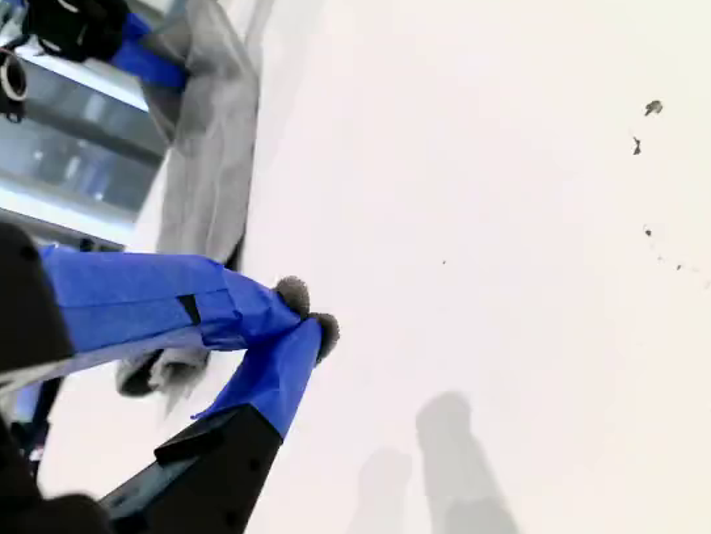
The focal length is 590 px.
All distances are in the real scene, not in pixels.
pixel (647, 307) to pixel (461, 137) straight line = 9.5 cm
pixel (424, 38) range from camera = 24.2 cm
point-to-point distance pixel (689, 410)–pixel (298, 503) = 14.8 cm
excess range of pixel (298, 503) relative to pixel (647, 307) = 9.8 cm
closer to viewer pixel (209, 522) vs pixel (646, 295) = pixel (209, 522)
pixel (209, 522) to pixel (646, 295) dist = 9.0 cm
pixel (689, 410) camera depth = 10.3 cm
